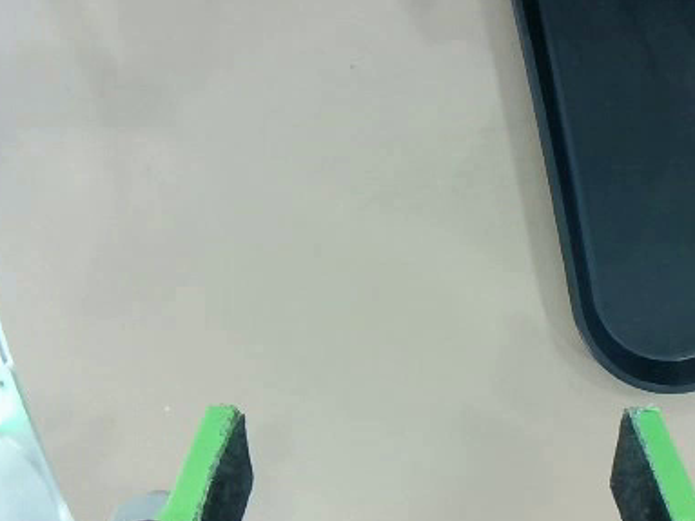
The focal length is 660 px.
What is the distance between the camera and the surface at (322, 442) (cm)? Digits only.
34.3

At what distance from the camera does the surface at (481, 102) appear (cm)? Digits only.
30.1

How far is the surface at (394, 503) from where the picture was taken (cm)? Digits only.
34.5

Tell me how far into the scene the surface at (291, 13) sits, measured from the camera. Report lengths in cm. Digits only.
30.4

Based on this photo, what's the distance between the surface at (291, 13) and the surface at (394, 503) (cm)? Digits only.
26.2

